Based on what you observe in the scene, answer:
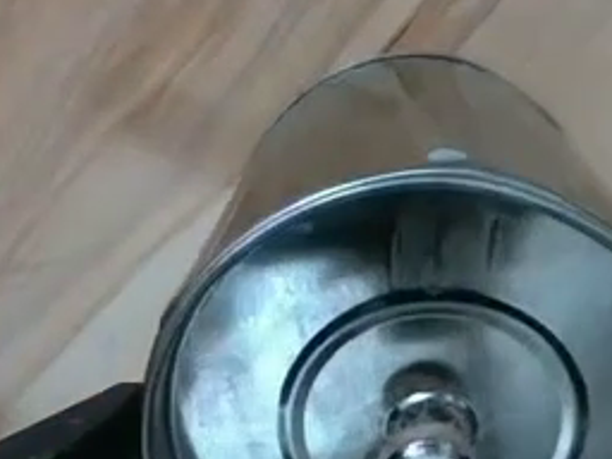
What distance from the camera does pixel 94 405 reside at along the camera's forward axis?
0.321ft

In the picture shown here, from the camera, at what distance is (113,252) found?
198mm

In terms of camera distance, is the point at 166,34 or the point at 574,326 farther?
the point at 166,34

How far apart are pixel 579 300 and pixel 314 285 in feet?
0.106

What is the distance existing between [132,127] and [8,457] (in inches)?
4.51

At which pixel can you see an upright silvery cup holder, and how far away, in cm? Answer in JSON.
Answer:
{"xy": [438, 453], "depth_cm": 9.2}

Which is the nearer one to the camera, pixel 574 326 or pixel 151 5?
pixel 574 326

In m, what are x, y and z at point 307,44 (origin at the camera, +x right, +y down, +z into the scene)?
(0.001, -0.041, 0.176)

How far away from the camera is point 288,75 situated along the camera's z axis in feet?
0.587

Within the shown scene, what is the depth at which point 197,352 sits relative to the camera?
0.314ft

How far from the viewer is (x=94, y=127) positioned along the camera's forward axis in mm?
185

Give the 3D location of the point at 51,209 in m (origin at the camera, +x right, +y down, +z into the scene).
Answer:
(-0.062, -0.004, 0.194)

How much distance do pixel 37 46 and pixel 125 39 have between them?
2.0 cm

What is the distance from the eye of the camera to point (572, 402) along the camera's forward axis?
0.316 ft

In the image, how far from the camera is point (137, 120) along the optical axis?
0.185 meters

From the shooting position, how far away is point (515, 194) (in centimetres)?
8.6

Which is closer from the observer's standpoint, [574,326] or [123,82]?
[574,326]
